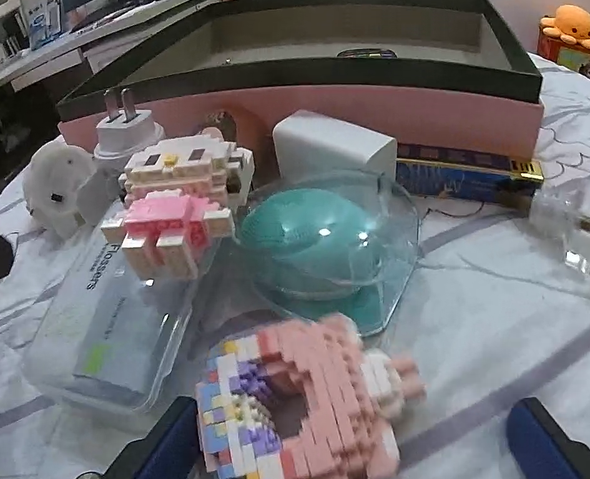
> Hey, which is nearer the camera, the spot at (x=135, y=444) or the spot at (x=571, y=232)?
the spot at (x=135, y=444)
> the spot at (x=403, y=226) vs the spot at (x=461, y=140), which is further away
the spot at (x=461, y=140)
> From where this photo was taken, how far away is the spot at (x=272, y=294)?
0.134 meters
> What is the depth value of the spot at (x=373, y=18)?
0.328 meters
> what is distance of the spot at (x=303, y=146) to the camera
0.158 meters
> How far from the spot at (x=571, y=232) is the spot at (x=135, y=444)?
0.170 meters
